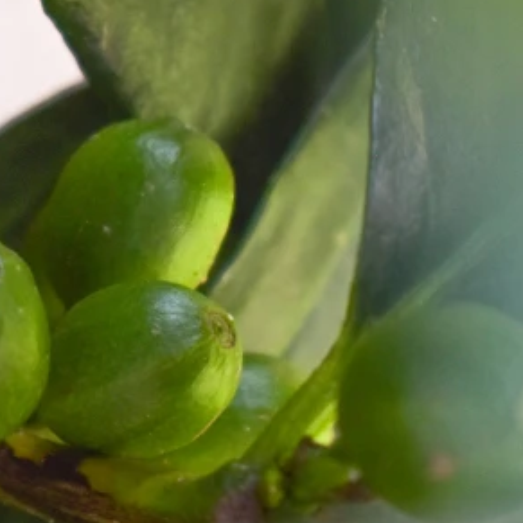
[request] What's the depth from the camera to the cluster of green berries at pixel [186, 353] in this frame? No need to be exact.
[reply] Estimated at 13cm.
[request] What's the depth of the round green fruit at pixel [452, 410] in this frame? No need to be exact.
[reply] Estimated at 13cm.
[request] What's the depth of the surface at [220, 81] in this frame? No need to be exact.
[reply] Estimated at 15cm.
